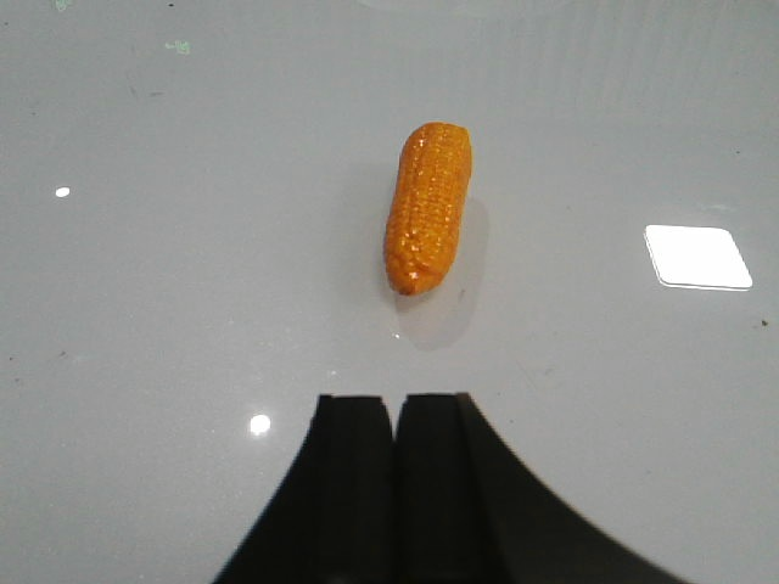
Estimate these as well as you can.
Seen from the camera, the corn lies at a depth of 12 in.
